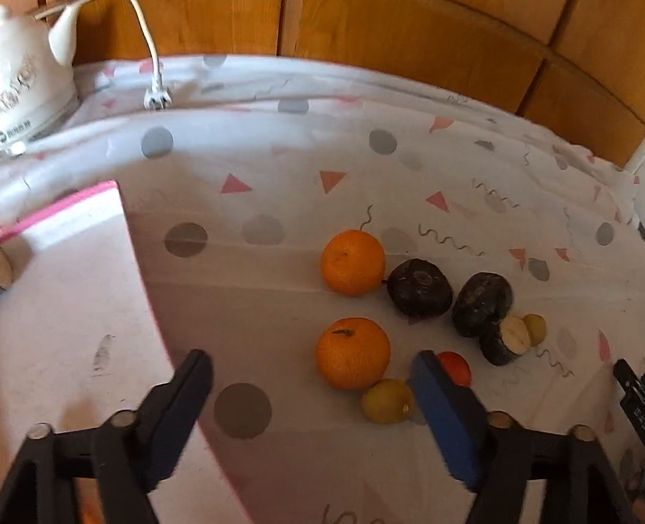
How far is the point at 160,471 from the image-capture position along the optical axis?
6.0 cm

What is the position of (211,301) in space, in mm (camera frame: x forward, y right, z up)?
(185, -67, -24)

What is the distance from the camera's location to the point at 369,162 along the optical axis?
294mm

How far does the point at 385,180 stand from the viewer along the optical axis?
285 mm

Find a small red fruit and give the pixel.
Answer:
(455, 368)

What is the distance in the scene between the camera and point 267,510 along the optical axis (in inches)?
4.81

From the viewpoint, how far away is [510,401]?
179 millimetres

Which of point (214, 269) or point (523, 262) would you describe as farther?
point (523, 262)

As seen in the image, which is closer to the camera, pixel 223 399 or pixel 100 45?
pixel 223 399

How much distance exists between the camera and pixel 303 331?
0.611 feet

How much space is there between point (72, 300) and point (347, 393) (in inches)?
7.25

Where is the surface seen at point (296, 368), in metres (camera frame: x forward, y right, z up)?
(0.172, -0.014, -0.059)

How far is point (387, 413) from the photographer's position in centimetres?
14.9

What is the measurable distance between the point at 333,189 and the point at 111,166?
0.668 ft

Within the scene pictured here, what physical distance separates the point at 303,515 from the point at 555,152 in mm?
585

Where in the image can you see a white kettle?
(20, 86)

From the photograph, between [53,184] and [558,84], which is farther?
[558,84]

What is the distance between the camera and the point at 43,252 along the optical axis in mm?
175

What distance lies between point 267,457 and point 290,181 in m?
0.206

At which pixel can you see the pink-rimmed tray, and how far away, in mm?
(54, 321), 150 mm
